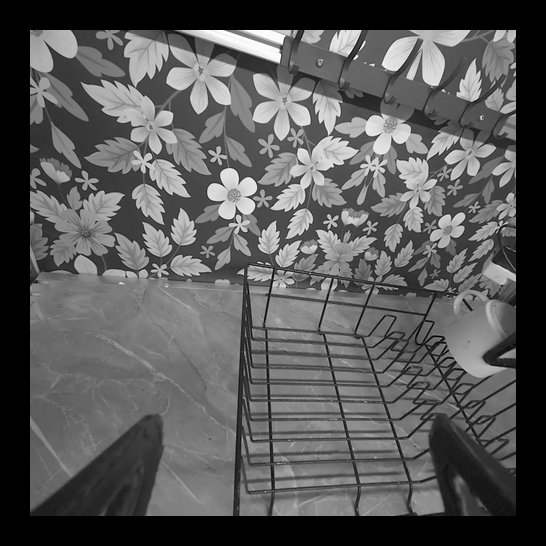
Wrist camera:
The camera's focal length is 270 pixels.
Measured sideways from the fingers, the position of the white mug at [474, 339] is 25.5 cm to the right.
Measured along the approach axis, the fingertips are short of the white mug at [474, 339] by 23.9 cm.
